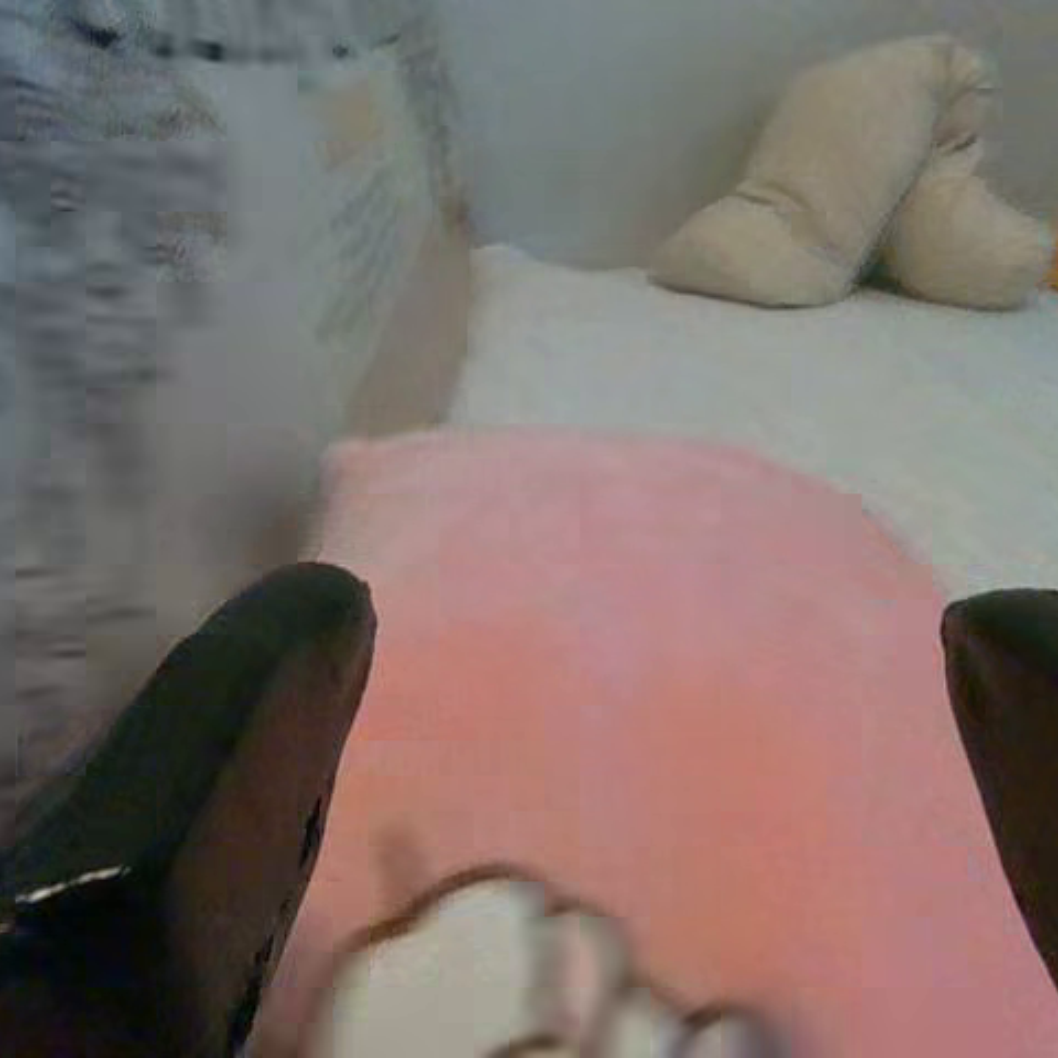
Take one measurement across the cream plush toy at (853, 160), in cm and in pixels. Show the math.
Physical size ≈ 25.3 cm
Opposite edges: (852, 288), (855, 54)
Size in pixels = √((855 − 852)² + (288 − 54)²) = 234 px
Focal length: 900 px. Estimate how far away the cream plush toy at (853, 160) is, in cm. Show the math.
Distance = focal length × physical size ÷ size in pixels = 900 × 25.3 ÷ 234 = 97.3 cm
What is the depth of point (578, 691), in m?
0.220
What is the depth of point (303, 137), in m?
0.438
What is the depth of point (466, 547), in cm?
26.2
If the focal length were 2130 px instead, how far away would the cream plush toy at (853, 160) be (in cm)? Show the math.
Distance = focal length × physical size ÷ size in pixels = 2130 × 25.3 ÷ 234 = 230.3 cm
